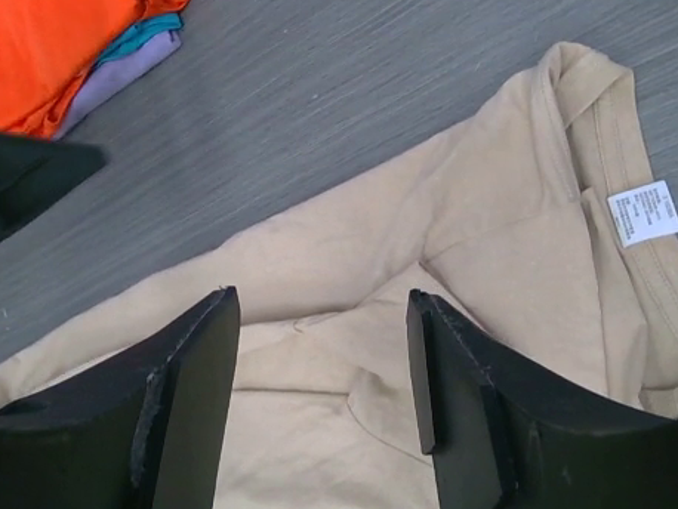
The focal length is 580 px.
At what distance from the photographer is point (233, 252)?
45.3cm

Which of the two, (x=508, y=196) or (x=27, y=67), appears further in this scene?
(x=27, y=67)

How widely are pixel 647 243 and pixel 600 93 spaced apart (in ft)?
0.29

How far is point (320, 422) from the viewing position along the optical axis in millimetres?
417

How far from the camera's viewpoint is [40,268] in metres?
0.60

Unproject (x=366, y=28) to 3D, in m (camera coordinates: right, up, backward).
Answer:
(0.020, 0.164, -0.416)

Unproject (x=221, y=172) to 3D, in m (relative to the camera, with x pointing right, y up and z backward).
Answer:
(-0.098, 0.068, -0.480)

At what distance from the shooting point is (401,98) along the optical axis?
40.0 cm

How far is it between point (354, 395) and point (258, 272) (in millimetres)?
118

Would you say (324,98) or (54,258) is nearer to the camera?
(324,98)

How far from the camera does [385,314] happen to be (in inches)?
14.59

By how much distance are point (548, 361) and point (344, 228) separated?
0.16 m

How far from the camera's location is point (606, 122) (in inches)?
13.09

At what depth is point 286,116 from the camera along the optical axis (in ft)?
1.47

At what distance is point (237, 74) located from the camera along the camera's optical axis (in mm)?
475

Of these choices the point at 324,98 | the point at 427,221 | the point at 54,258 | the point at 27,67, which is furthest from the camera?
the point at 54,258

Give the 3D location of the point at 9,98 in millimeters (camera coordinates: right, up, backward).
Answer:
(-322, 153, -555)

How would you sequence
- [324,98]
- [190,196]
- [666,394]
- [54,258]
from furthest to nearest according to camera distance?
[54,258]
[190,196]
[324,98]
[666,394]

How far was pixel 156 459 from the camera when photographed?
0.272 ft

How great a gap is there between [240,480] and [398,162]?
0.905 ft

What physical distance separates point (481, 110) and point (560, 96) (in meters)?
0.05

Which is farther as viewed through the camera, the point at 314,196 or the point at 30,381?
the point at 30,381

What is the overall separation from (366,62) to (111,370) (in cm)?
36.5
